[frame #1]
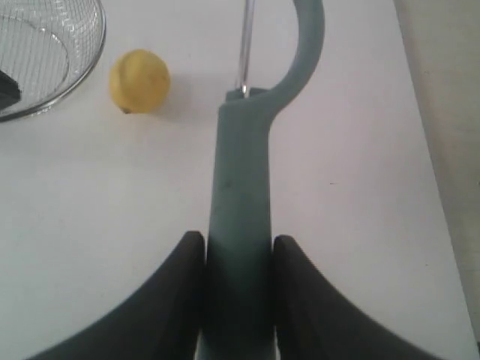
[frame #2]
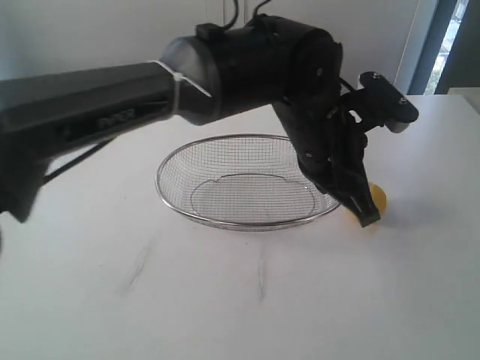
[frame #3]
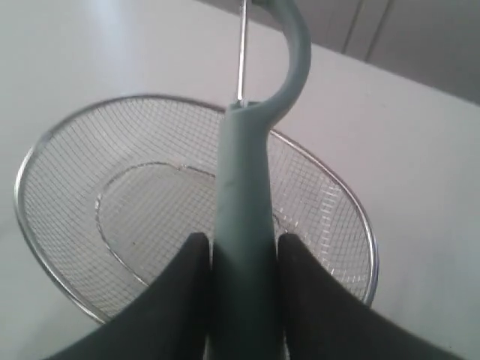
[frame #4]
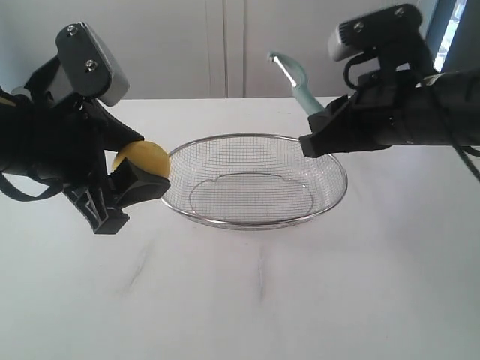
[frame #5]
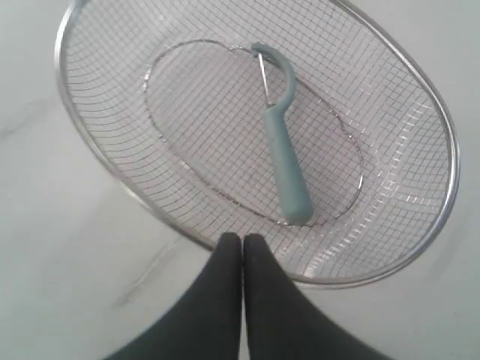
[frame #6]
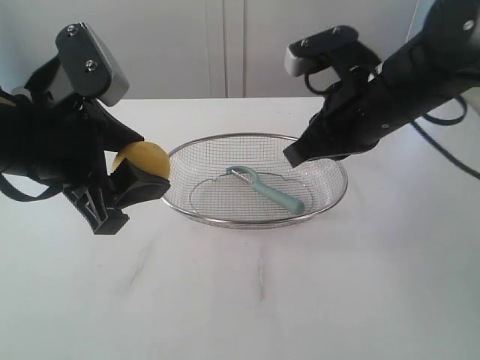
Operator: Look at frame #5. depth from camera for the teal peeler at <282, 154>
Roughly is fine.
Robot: Roughly 296 mm.
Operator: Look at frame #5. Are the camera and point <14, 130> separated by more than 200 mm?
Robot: yes
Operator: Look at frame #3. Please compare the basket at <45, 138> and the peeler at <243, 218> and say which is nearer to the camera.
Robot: It looks like the peeler is nearer.
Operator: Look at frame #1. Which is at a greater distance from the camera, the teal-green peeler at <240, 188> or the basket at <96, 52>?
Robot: The basket, by depth.
